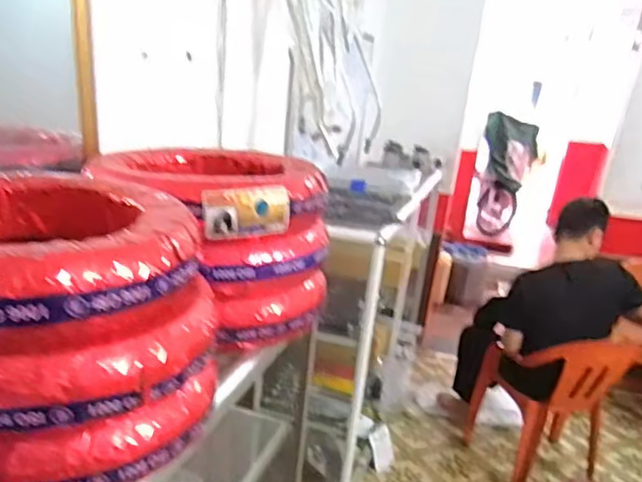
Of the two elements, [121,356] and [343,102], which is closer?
[121,356]

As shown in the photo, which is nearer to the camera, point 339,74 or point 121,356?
point 121,356

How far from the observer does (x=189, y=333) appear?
0.649 meters

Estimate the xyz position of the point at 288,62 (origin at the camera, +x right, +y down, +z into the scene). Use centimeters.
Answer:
(-11.8, -58.4, 205.5)

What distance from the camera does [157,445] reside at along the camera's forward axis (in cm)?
62.0

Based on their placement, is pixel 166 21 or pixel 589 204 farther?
pixel 589 204

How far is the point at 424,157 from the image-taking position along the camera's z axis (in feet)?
9.539

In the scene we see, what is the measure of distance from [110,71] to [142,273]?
72.7cm

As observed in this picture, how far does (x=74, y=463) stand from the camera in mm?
557

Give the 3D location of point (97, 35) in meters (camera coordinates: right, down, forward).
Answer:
(-0.421, -0.377, 1.110)

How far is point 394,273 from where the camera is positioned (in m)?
2.394

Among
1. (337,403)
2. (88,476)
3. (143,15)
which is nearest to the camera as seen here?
(88,476)

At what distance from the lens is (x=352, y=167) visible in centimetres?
260.5

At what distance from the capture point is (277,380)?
2.035 meters

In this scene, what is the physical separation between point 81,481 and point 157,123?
3.172 ft

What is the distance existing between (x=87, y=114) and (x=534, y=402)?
209.2cm

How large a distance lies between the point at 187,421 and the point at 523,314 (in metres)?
1.953

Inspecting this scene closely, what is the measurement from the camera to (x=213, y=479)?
2000 millimetres

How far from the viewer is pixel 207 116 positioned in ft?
5.263

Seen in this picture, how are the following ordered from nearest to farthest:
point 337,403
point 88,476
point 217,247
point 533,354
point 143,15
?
1. point 88,476
2. point 217,247
3. point 143,15
4. point 337,403
5. point 533,354

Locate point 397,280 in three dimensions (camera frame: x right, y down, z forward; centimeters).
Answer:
(30.3, 17.0, 242.6)

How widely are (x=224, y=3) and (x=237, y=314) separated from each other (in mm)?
985

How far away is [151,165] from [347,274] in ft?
3.324
